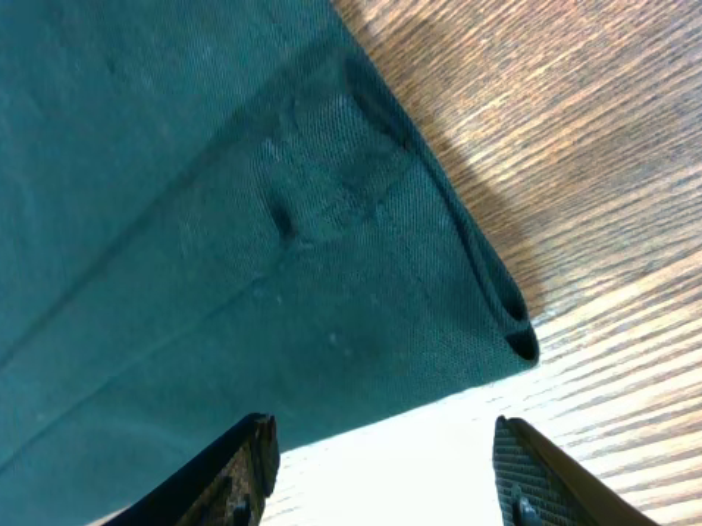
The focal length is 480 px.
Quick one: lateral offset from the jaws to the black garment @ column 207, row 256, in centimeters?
Left by 5.8 centimeters
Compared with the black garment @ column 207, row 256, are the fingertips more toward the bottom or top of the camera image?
Bottom
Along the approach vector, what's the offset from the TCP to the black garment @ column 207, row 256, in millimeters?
Roughly 70 millimeters
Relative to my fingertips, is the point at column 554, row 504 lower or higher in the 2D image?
Lower
